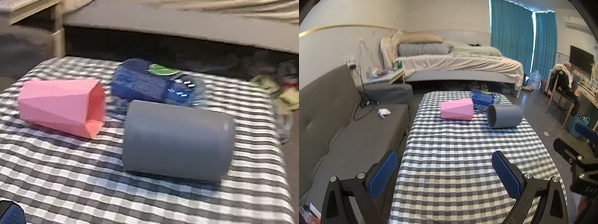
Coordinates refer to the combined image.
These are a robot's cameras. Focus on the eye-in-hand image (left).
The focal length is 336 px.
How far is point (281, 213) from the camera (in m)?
0.29
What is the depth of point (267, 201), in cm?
30.6
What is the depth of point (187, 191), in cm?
31.5
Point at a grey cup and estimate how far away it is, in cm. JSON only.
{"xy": [177, 143], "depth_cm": 29.9}
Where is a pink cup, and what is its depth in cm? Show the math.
Location: (64, 106)
Edge pixels: (61, 79), (61, 133)
Size in pixels = 133 − 79 = 54 px
Real size ≈ 6.1 cm
Distance = focal length × real size ÷ size in pixels = 336 × 6.1 ÷ 54 = 38.0 cm
